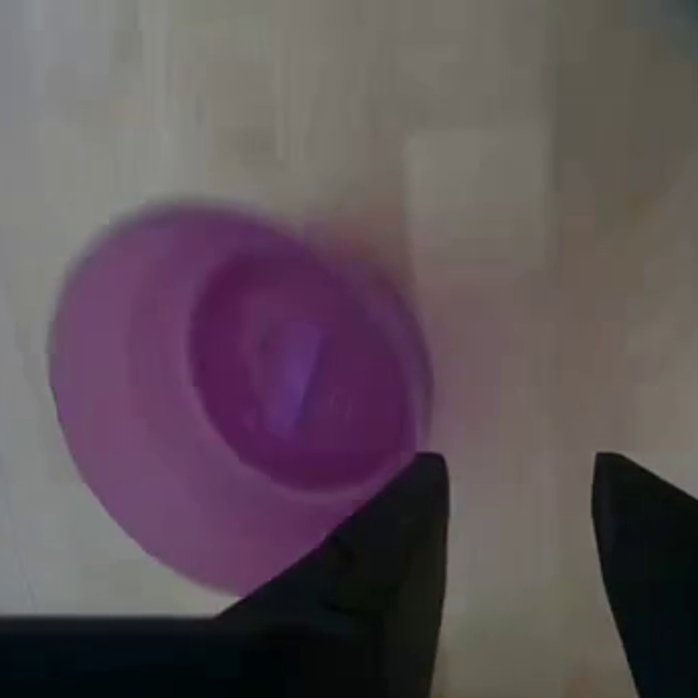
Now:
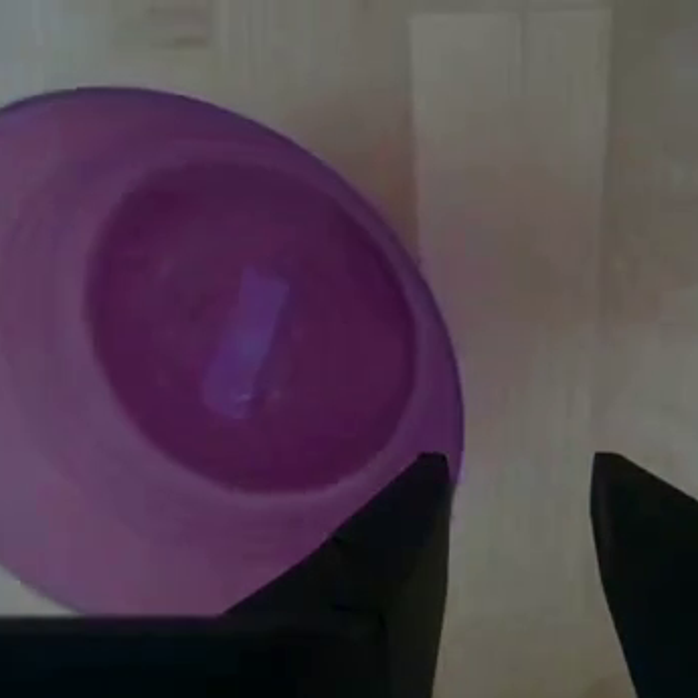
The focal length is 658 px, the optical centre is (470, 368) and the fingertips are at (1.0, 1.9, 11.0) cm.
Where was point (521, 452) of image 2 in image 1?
[509, 469]
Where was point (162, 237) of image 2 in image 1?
[236, 297]
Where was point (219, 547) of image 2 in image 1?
[282, 528]
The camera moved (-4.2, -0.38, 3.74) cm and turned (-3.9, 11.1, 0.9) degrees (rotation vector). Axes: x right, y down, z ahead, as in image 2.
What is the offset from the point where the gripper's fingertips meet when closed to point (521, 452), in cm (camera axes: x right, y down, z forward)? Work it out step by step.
Same point in image 1: (509, 469)
Lens distortion: small
With the camera's turn undone = (509, 469) rotated by (3.9, -11.1, -0.9) degrees = (382, 424)
Disparity in x = 382 - 521 = -139 px
Pixels from centre = 382 - 470 = -88 px
Depth = (focal length × move right - pixels from centre × move ahead) / disparity = (658 × (-4.2) - (-88) × 3.74) / (-139) = (-2763.6 - (-329.12)) / (-139) = -2434.48 / (-139) = 17.5 cm
Right of the camera = (x - centre x) × depth / focal length = (521 - 470) × 17.5 / 658 = 1.4 cm
Down from the camera = (y - centre y) × depth / focal length = (452 - 368) × 17.5 / 658 = 2.2 cm
Offset = (right, down, depth) - fingertips = (1.4, 2.2, 17.5) - (1.0, 1.9, 11.0) = (0.4, 0.3, 6.5) cm
Is that point where the fingertips would close? no
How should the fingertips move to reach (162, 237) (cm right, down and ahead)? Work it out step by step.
Same point in image 1: (236, 297)
Lens distortion: small
With the camera's turn undone = (236, 297) rotated by (3.9, -11.1, -0.9) degrees = (75, 247)
Disparity in x = 75 - 162 = -87 px
Pixels from centre = 75 - 470 = -395 px
Depth = (focal length × move right - pixels from centre × move ahead) / disparity = (658 × (-4.2) - (-395) × 3.74) / (-87) = (-2763.6 - (-1477.3)) / (-87) = -1286.3 / (-87) = 14.8 cm
Right of the camera = (x - centre x) × depth / focal length = (162 - 470) × 14.8 / 658 = -6.9 cm
Down from the camera = (y - centre y) × depth / focal length = (237 - 368) × 14.8 / 658 = -2.9 cm
Offset = (right, down, depth) - fingertips = (-6.9, -2.9, 14.8) - (1.0, 1.9, 11.0) = (-7.9, -4.8, 3.8) cm
Is that point where the fingertips would close? no
